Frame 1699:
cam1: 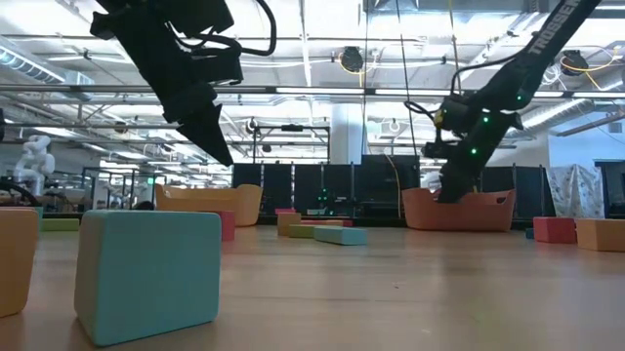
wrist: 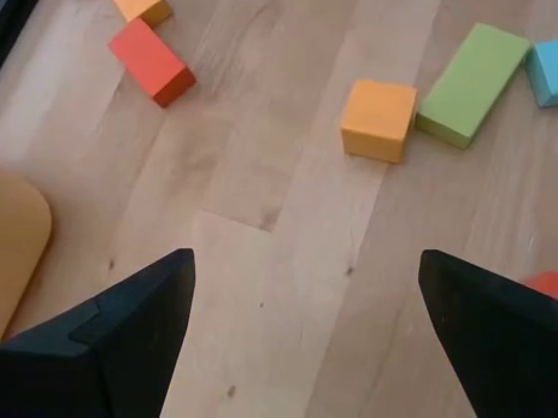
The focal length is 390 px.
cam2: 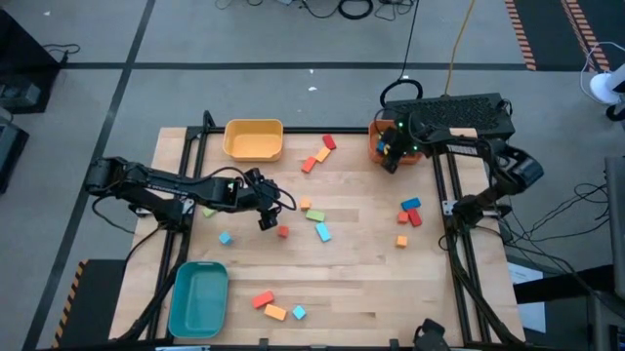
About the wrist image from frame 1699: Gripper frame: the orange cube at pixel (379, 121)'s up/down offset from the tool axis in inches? 1.2 inches up
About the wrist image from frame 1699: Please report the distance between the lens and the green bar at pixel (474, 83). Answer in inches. ~7.6 inches
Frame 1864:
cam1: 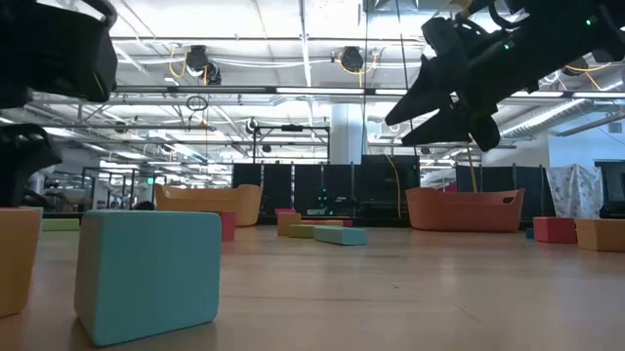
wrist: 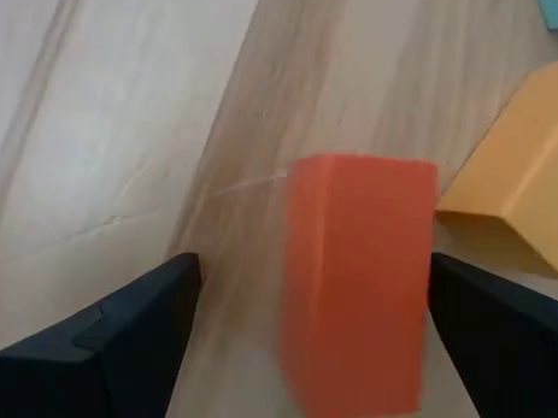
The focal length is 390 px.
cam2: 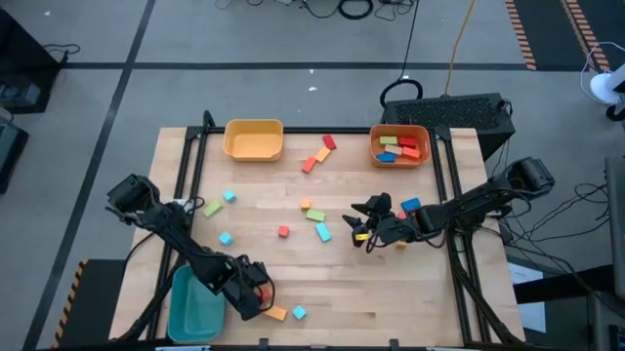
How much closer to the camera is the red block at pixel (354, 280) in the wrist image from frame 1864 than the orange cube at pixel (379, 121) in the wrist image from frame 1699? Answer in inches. 3.8 inches
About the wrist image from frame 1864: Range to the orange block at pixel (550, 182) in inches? ~3.7 inches
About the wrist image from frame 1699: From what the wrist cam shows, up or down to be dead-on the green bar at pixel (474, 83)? Up
